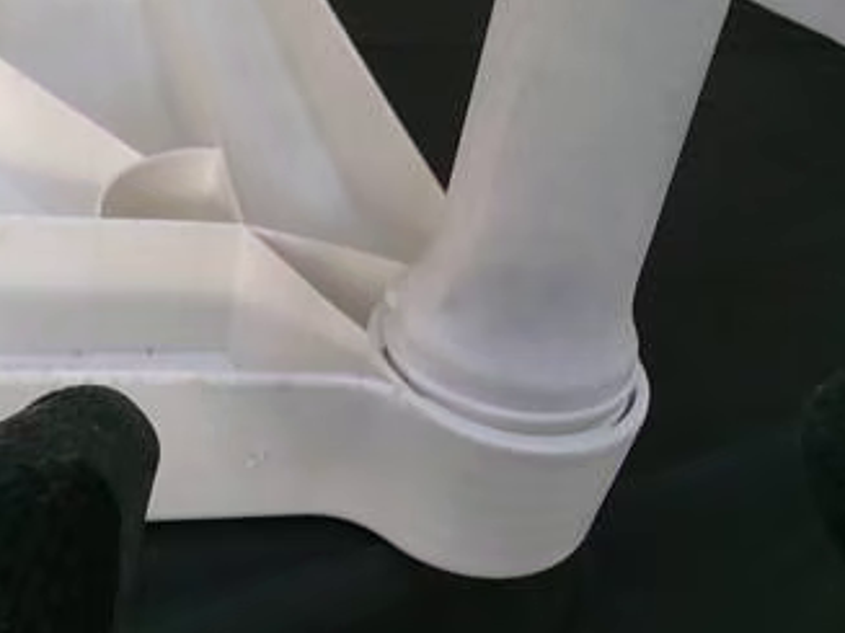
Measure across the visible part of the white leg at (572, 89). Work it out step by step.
True span ~ 3.5 cm
Opposite edges: (482, 65), (689, 122)
Span in the image = sqrt((689 - 482)**2 + (122 - 65)**2) = 215 px
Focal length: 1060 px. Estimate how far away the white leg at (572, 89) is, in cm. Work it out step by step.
Depth = focal length * true span / span in the image = 1060 * 3.5 / 215 = 17.3 cm
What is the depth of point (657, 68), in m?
0.16
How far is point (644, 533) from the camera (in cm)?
24.7
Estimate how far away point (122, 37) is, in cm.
41.6
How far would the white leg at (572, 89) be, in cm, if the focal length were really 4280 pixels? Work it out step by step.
Depth = focal length * true span / span in the image = 4280 * 3.5 / 215 = 69.7 cm
